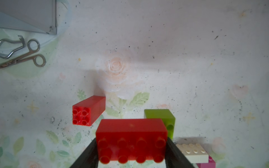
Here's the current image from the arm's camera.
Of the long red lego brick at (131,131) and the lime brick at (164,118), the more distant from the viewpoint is the lime brick.
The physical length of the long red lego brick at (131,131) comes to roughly 2.5 in.
